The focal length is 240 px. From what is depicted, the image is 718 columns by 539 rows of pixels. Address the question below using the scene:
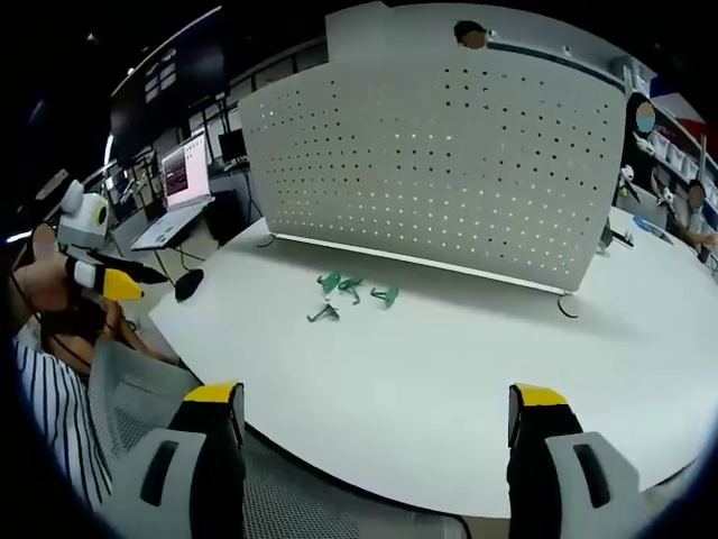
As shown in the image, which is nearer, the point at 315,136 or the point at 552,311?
the point at 552,311

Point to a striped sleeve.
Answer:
(51, 416)

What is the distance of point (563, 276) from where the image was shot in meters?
0.316

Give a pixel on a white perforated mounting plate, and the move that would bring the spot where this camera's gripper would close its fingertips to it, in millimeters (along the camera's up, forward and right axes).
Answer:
[449,157], offset (226, 172, 98)

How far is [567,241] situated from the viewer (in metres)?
0.281

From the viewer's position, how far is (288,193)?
1.561ft

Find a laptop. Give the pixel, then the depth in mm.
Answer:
(180, 191), 637 mm

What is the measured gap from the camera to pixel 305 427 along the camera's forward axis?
0.734 feet

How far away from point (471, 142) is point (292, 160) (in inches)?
13.19

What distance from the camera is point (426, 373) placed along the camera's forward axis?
0.880 feet

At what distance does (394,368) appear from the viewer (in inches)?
10.97

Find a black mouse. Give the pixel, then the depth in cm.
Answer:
[189,283], 43.3 cm

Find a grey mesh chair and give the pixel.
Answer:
[146,393]

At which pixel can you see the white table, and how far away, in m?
(449, 371), 0.267 m

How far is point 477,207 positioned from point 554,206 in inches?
4.95

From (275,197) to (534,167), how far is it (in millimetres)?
519

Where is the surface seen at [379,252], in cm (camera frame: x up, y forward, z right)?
(4.8, 47.4, 1.3)

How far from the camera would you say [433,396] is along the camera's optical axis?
24.2cm

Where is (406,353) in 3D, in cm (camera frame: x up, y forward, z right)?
(-10.0, 29.6, 4.4)

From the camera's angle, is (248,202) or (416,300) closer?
(416,300)

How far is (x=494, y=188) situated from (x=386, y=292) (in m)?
0.230

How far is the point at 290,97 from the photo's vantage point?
1.065ft

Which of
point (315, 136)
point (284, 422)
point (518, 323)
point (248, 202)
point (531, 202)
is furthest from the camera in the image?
point (248, 202)
